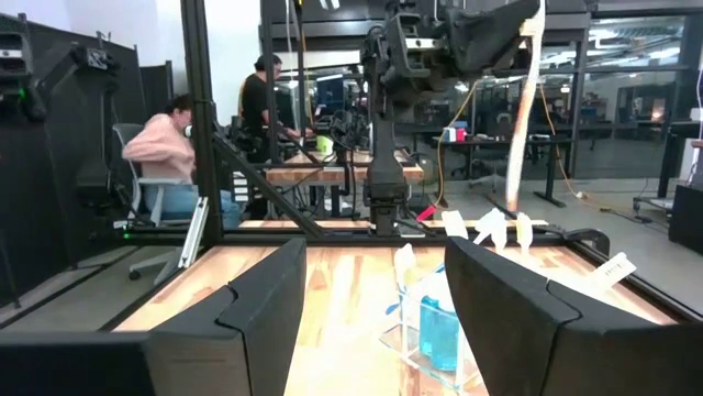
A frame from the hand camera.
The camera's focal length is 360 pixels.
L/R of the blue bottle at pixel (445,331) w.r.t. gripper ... right
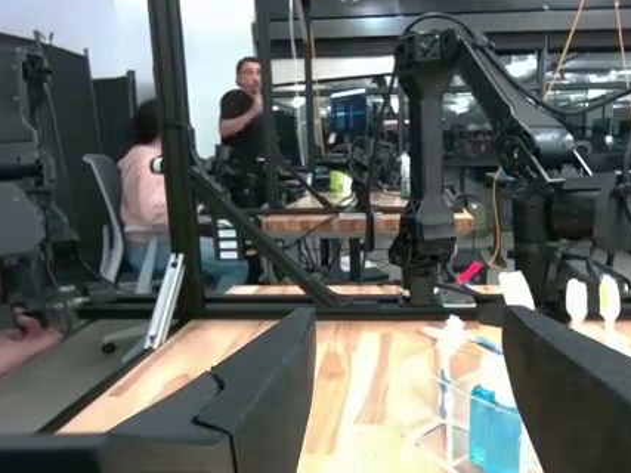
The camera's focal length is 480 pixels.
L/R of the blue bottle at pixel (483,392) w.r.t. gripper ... right
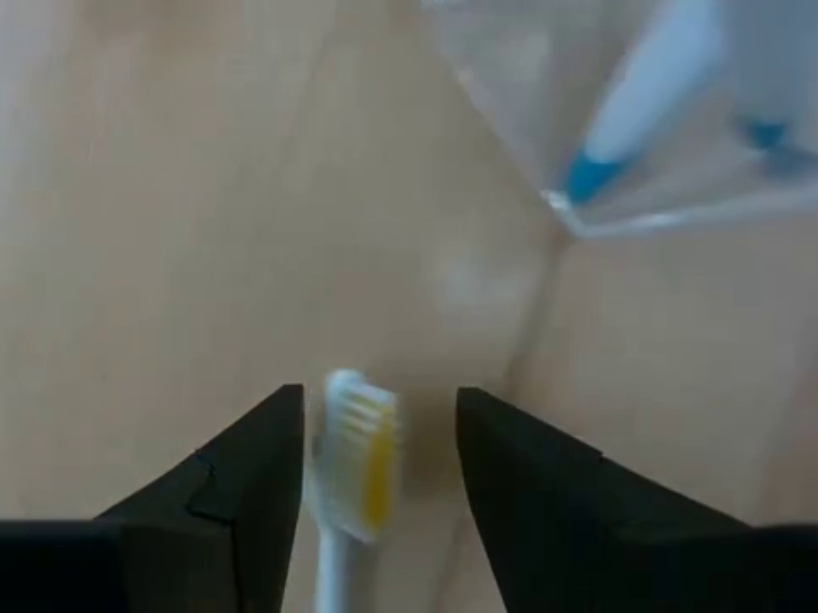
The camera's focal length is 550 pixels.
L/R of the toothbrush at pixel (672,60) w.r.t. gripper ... right
